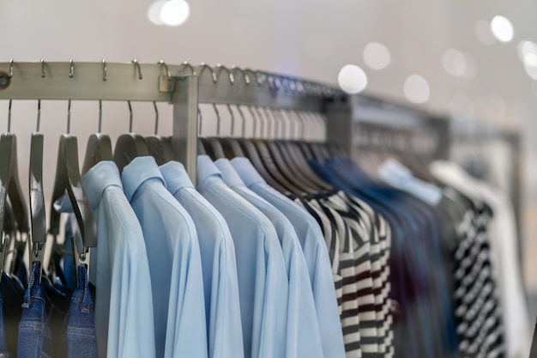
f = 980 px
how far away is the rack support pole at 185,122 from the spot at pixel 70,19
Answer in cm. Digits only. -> 24
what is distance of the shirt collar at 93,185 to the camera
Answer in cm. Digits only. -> 135
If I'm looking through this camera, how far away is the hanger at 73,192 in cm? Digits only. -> 130
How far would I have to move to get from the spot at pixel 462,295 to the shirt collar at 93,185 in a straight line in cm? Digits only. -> 91
